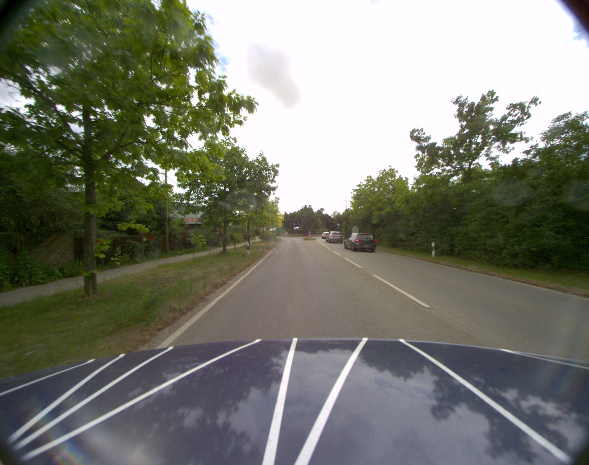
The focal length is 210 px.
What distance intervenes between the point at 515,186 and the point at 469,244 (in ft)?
10.3

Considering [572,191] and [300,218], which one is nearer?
[572,191]

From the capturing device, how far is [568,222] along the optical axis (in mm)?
7782

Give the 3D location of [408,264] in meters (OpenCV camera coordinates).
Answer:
(5.98, 1.57, 11.01)

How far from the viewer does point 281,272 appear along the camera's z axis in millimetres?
8589

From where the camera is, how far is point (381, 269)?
9258 mm

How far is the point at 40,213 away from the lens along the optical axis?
7.72 metres

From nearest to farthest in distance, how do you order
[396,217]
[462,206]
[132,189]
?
[132,189], [462,206], [396,217]

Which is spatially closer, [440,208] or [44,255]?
[44,255]

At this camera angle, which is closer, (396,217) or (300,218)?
(396,217)

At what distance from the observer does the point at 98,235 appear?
377 inches

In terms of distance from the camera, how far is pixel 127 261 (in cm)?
1198

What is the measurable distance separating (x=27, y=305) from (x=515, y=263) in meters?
16.3

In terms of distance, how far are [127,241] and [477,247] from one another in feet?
62.6

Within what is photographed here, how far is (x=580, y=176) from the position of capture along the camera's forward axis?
7148 mm

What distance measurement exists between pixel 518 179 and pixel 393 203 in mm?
11811

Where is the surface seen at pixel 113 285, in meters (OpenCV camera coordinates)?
(-6.00, 1.67, 6.82)

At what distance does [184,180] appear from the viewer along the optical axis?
552 cm

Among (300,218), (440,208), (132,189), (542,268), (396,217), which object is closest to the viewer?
(132,189)

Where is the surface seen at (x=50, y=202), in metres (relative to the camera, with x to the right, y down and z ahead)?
(-8.87, -1.16, 7.49)

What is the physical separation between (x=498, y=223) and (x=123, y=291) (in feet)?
46.2

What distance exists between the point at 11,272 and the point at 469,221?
18.9 meters

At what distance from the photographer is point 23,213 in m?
7.17
